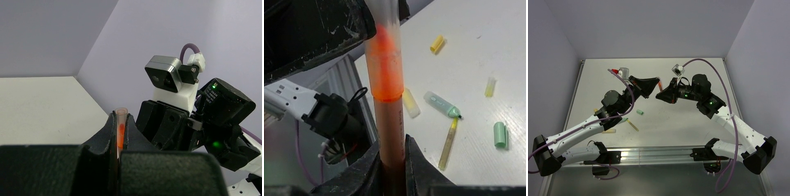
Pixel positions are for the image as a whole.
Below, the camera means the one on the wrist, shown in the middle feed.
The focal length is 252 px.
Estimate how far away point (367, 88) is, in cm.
66.8
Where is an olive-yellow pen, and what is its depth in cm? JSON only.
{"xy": [446, 143], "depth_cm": 48.0}
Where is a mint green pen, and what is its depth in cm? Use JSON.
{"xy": [441, 103], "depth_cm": 51.9}
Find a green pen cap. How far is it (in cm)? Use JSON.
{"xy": [500, 134], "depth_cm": 42.3}
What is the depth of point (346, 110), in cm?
52.0
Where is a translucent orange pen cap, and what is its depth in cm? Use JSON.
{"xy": [379, 16], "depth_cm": 7.6}
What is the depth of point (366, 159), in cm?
10.5
